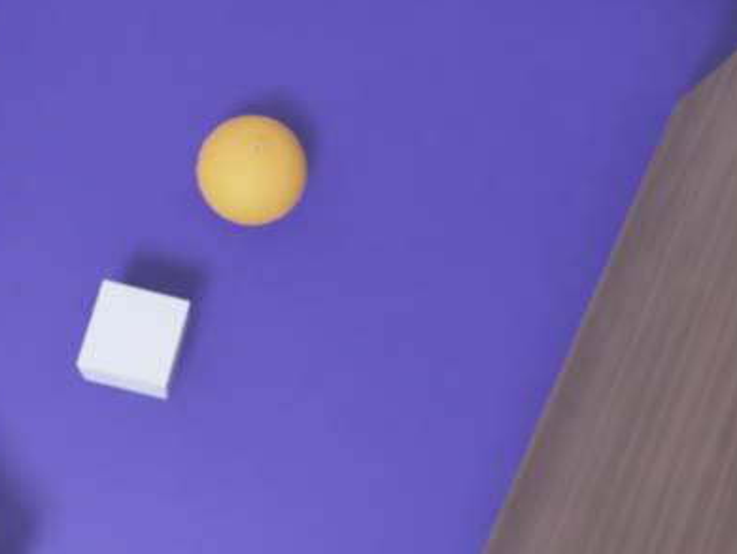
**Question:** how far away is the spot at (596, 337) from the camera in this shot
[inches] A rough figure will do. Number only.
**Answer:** 22

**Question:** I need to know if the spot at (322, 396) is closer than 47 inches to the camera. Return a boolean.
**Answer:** true

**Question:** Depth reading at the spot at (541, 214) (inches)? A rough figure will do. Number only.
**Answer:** 24

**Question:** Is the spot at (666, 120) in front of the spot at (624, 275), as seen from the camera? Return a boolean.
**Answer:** false

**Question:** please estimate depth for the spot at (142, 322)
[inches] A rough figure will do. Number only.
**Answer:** 20

